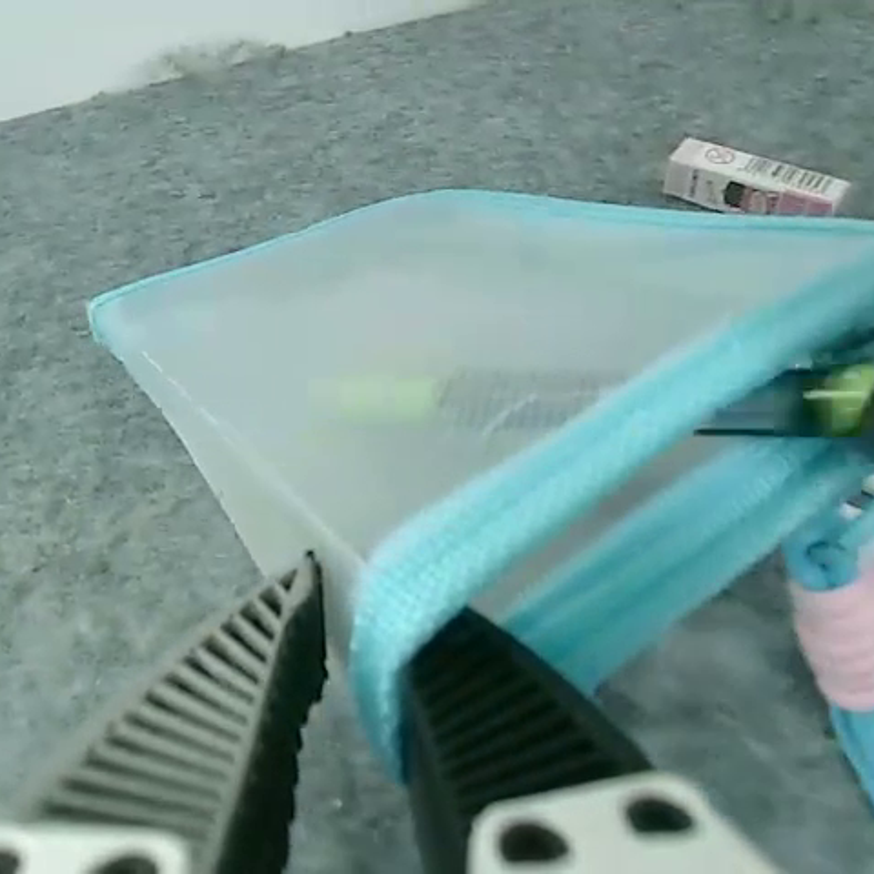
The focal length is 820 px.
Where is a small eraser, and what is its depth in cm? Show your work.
Location: (709, 173)
Endpoints: (669, 164), (840, 210)
Apparent size = √((840 - 669)² + (210 - 164)²) = 177 px
Physical size ≈ 6.5 cm
Distance = focal length × physical size / apparent size = 820 × 6.5 / 177 = 30.1 cm
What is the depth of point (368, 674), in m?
0.104
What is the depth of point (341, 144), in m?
0.378
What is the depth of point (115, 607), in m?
0.227
